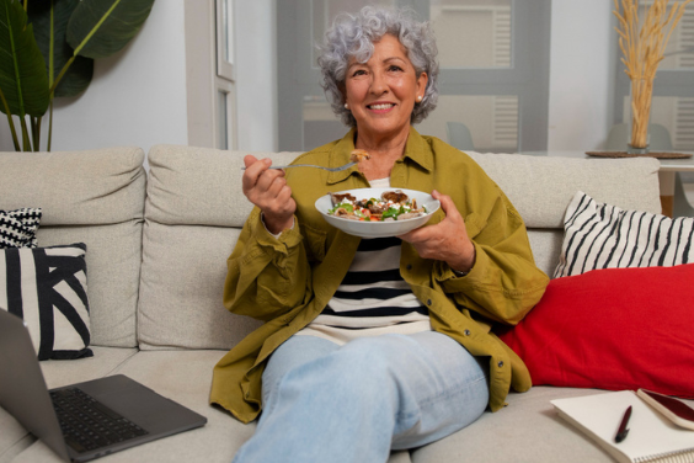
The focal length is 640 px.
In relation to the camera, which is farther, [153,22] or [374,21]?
[153,22]

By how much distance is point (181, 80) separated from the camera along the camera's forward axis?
2.56 m

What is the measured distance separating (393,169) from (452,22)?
240 centimetres

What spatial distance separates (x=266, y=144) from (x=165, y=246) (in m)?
2.13

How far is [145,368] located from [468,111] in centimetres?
267

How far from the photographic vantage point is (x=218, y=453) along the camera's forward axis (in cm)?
117

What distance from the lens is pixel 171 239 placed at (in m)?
1.80

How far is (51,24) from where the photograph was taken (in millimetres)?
2461

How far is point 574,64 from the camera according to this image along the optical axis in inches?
143

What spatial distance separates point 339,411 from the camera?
1005 millimetres

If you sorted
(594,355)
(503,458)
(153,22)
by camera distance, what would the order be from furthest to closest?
1. (153,22)
2. (594,355)
3. (503,458)

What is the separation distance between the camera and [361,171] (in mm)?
1579

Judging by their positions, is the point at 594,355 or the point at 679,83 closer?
the point at 594,355

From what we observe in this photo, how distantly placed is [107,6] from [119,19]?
0.20 ft

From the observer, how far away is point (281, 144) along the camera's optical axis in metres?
3.84

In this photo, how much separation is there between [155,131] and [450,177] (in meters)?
1.51

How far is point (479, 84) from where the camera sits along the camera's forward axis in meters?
3.69

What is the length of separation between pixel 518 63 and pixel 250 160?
111 inches

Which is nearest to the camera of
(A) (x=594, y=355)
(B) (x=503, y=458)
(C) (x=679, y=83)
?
(B) (x=503, y=458)

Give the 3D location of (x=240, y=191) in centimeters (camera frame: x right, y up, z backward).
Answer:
(-29, 11, -176)

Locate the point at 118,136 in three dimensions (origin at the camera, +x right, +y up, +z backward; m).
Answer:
(-0.93, 0.39, -2.61)

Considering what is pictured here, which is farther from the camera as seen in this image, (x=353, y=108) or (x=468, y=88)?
(x=468, y=88)

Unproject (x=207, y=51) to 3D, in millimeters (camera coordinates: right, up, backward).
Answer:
(-619, 800, -2819)
